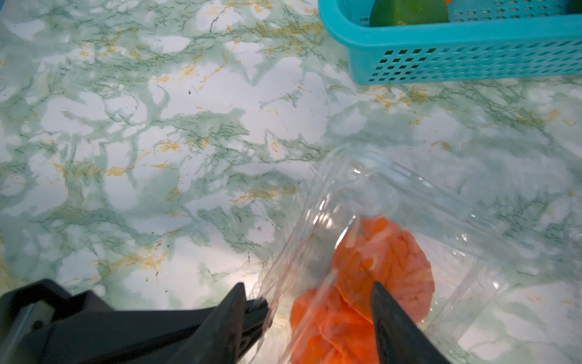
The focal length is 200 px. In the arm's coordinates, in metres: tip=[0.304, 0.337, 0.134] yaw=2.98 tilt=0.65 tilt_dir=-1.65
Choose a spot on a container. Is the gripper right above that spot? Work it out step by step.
Container: pixel (364, 188)
Where the gripper would land: (309, 252)
Gap right in the image ≈ 0.061 m
Gap up in the image ≈ 0.064 m
Image right, in the arm's axes = (cos(yaw), sin(yaw)) = (cos(2.98), sin(2.98)) = (-0.987, 0.161)
Image up, in the arm's axes = (-sin(yaw), cos(yaw)) = (-0.161, -0.987)
Move = gap right × image right + gap up × image up = 0.061 × (-0.987, 0.161) + 0.064 × (-0.161, -0.987) = (-0.071, -0.053) m
Goal = tip + move = (0.304, 0.337) + (-0.071, -0.053) = (0.233, 0.284) m
Length of the move = √((-0.071)² + (-0.053)²) = 0.089 m
Lined up (within 0.02 m)? 0.089 ≥ 0.02, so no
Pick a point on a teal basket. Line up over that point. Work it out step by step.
Teal basket: pixel (502, 38)
Where the gripper would land: (309, 252)
Gap right in the image ≈ 0.123 m
Gap up in the image ≈ 0.138 m
Image right, in the arm's axes = (cos(yaw), sin(yaw)) = (cos(2.98), sin(2.98)) = (-0.987, 0.161)
Image up, in the arm's axes = (-sin(yaw), cos(yaw)) = (-0.161, -0.987)
Move = gap right × image right + gap up × image up = 0.123 × (-0.987, 0.161) + 0.138 × (-0.161, -0.987) = (-0.144, -0.116) m
Goal = tip + move = (0.304, 0.337) + (-0.144, -0.116) = (0.160, 0.221) m
Length of the move = √((-0.144)² + (-0.116)²) = 0.185 m
Lined up before moving (within 0.02 m)? 0.185 ≥ 0.02, so no
